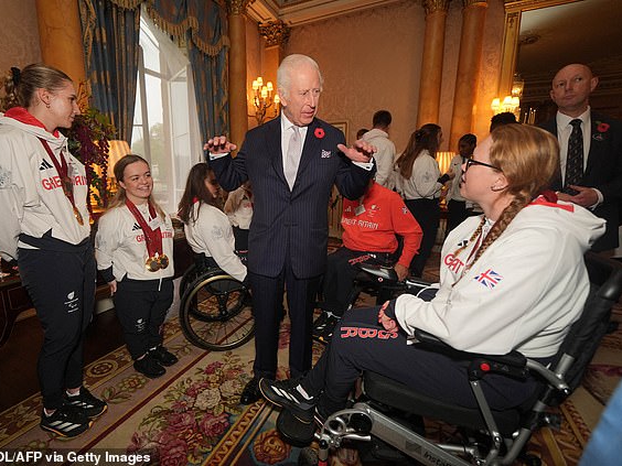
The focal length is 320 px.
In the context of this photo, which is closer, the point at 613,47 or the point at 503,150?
the point at 503,150

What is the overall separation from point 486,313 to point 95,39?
15.0ft

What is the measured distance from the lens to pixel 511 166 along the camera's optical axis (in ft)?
3.63

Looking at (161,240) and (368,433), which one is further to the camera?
(161,240)

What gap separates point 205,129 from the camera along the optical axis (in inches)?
211

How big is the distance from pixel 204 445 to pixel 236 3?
617 cm

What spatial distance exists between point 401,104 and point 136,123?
180 inches

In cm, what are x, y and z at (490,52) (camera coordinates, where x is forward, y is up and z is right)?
(515, 293, 290)

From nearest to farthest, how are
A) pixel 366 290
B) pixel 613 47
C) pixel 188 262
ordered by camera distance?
pixel 366 290 → pixel 188 262 → pixel 613 47

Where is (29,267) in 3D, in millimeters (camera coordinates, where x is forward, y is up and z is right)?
(1447, -159, -1309)

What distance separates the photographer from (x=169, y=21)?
4.41m

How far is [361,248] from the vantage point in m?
2.59

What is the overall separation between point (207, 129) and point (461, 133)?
427cm

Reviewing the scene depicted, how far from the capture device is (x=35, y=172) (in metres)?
1.39

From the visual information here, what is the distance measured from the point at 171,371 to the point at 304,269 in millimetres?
1357

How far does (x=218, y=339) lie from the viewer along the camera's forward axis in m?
2.66

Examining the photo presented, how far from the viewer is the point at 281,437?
162cm

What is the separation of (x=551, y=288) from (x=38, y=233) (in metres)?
2.03

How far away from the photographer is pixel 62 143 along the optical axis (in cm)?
153

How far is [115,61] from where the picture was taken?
3.77m

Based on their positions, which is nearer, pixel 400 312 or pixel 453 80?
pixel 400 312

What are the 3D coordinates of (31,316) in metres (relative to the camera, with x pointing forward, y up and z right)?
(2.99, -0.80, -2.68)

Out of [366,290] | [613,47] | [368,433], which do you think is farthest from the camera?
[613,47]
